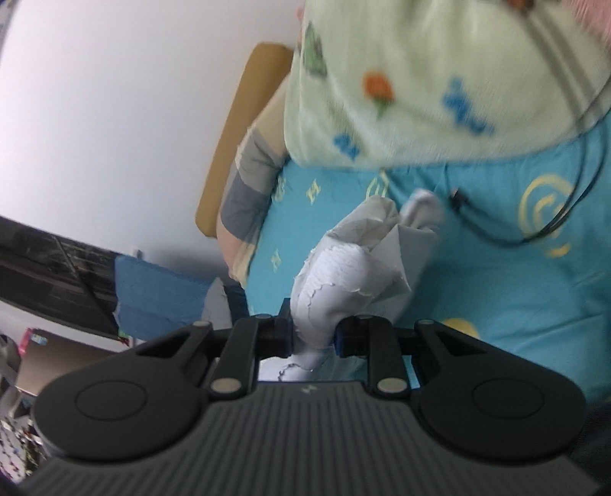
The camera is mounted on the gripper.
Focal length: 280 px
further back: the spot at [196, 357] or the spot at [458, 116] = the spot at [458, 116]
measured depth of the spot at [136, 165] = 41.5 inches
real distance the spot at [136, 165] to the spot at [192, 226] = 15.7 inches
